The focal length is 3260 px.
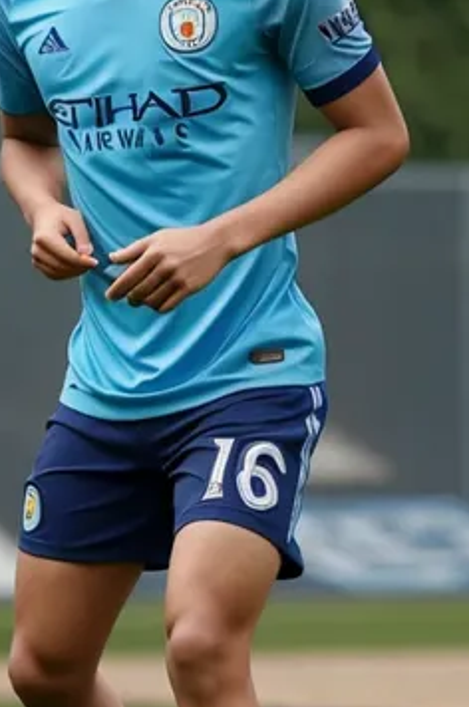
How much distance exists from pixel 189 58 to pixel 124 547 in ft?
2.85

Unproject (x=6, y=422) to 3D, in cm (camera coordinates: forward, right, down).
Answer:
(2073, -145, 44)

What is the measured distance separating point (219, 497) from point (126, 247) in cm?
47

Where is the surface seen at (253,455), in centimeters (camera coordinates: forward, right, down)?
(551, 3, 17)

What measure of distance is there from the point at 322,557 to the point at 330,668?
5529 mm

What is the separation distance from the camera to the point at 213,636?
5.35 meters

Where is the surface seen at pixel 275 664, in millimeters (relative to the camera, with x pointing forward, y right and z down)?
(15959, 199, 1521)

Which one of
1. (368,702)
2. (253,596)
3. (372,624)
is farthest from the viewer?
(372,624)

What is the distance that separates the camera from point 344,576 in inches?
841

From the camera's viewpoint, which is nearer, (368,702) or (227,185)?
(227,185)

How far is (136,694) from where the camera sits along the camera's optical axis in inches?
549

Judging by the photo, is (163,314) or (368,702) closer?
(163,314)

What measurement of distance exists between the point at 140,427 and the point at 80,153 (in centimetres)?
50

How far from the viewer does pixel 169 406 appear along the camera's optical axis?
559 centimetres

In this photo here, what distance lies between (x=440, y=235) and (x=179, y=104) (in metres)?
17.2

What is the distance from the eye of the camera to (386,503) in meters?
22.0

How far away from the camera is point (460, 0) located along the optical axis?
35102mm

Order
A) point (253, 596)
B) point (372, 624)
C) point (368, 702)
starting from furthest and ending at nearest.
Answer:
point (372, 624)
point (368, 702)
point (253, 596)

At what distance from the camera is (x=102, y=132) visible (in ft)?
18.6

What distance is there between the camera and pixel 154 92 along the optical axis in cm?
560

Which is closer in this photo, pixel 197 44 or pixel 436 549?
pixel 197 44

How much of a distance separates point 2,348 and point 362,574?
282 centimetres

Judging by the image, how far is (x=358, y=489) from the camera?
861 inches
